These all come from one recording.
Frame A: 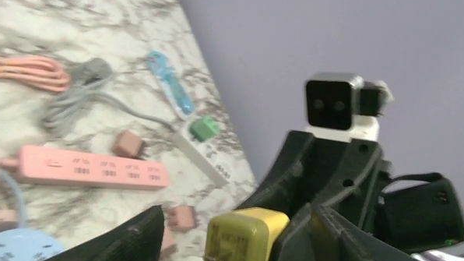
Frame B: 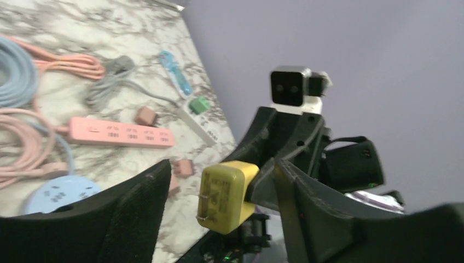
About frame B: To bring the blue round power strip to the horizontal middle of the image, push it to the right.
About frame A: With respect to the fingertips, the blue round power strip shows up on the left side of the frame.
